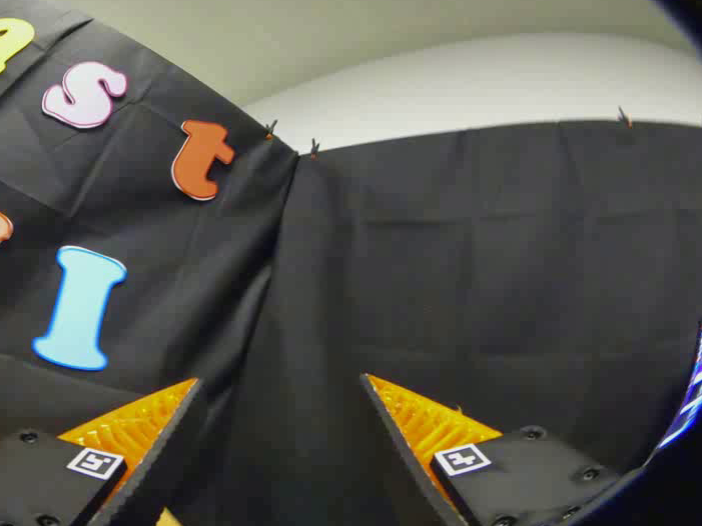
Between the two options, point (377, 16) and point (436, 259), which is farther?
point (377, 16)

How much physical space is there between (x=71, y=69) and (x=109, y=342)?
0.762 meters

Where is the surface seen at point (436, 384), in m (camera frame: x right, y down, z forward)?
(0.186, 0.281, 0.605)

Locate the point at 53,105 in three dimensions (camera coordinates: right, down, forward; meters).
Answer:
(-0.637, -0.398, 0.391)

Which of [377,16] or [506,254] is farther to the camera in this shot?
[377,16]

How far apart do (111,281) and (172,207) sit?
26.5 centimetres

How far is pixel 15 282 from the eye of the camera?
1.239 feet

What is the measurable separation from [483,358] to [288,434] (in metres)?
0.452

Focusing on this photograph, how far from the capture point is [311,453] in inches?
22.78

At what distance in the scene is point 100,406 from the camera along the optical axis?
1.577 feet

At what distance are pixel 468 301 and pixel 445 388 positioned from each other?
21.0cm

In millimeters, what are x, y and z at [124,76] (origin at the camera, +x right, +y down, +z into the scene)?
(-536, -533, 518)

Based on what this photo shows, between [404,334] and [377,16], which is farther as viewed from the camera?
[377,16]

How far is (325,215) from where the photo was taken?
960 millimetres

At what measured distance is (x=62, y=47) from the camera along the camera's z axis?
0.355m

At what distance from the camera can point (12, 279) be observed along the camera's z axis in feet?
1.219

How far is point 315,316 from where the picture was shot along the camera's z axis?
2.575 feet

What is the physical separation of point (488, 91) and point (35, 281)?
1.815m

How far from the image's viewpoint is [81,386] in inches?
18.33

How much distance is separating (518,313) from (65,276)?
3.086 ft

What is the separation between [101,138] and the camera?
0.504 metres
